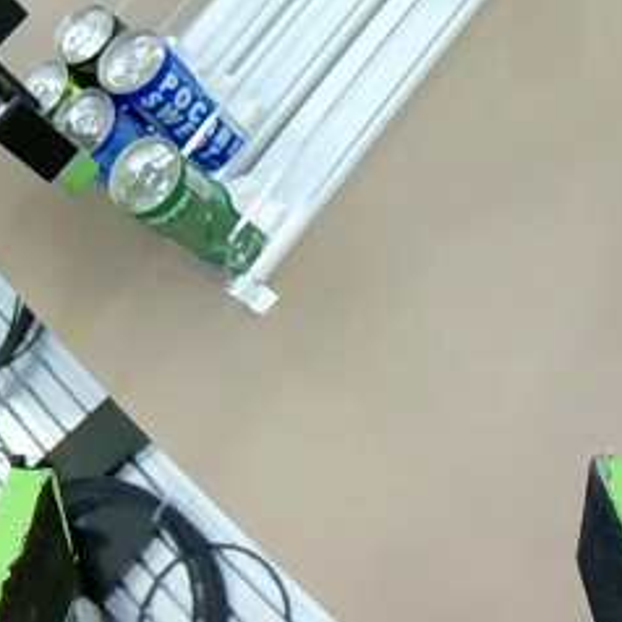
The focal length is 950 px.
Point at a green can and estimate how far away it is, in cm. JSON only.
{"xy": [155, 186], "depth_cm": 58.2}
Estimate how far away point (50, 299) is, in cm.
76.0
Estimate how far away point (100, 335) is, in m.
0.728
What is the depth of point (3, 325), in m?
0.951
